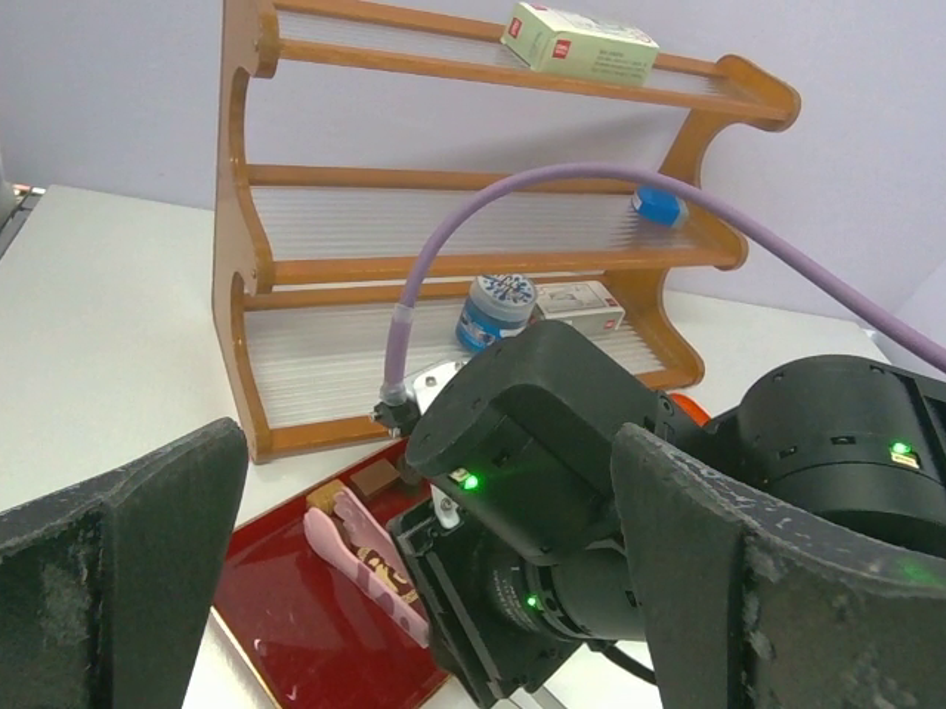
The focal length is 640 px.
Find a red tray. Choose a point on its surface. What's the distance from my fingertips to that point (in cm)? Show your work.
Where the fingertips would meet: at (425, 433), depth ≈ 14.9 cm
Red tray: at (334, 658), depth ≈ 41.3 cm
Ahead = object depth − fingertip depth = 41.3 − 14.9 = 26.4 cm
Right of the fingertips ≈ -7.0 cm
Down from the fingertips ≈ 17.8 cm
Straight-line distance = √(ahead² + right² + down²) = √(26.4² + (-7.0)² + 17.8²) = 32.6 cm
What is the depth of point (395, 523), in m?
0.302
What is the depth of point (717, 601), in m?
0.090
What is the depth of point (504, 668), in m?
0.284
